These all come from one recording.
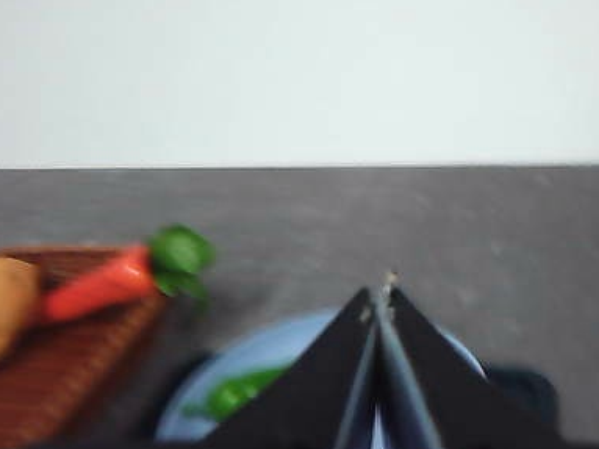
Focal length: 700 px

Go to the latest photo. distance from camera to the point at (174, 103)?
86.9cm from the camera.

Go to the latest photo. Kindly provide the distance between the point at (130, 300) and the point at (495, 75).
Straight line: 43.6cm.

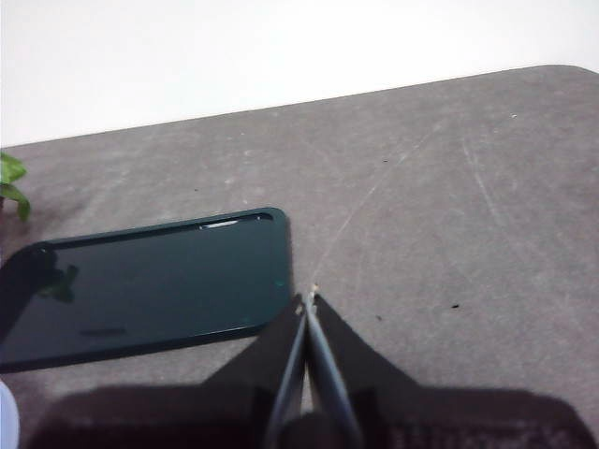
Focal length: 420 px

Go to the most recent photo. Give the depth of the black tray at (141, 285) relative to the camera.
About 35.1cm from the camera.

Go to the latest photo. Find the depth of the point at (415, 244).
I'd estimate 35.3cm.

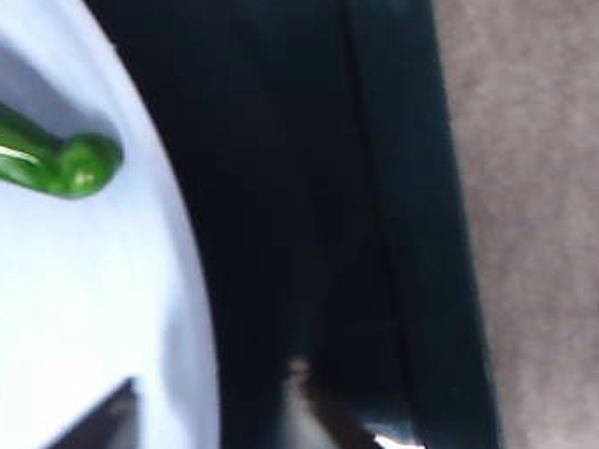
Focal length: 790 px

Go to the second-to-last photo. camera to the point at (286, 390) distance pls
Estimated at 8.7cm.

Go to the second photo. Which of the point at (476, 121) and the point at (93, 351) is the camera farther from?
I think the point at (476, 121).

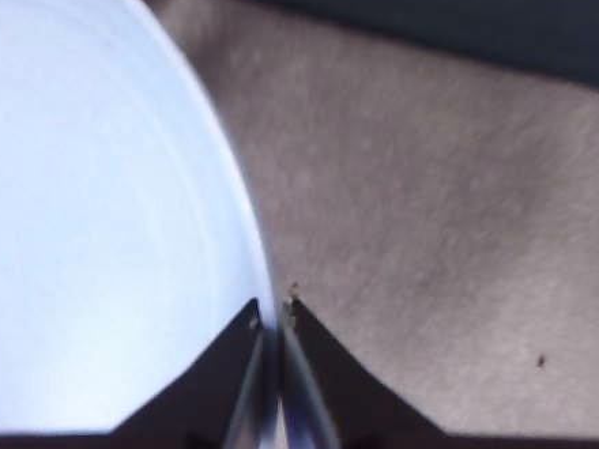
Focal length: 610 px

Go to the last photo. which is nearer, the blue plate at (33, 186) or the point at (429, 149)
The nearer one is the blue plate at (33, 186).

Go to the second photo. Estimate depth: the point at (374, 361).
Estimated at 8.9cm.

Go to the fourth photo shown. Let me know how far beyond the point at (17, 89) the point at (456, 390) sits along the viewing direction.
My estimate is 12.5cm.

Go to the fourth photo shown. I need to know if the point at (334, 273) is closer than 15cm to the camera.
no

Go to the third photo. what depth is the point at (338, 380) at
The depth is 14.0cm.

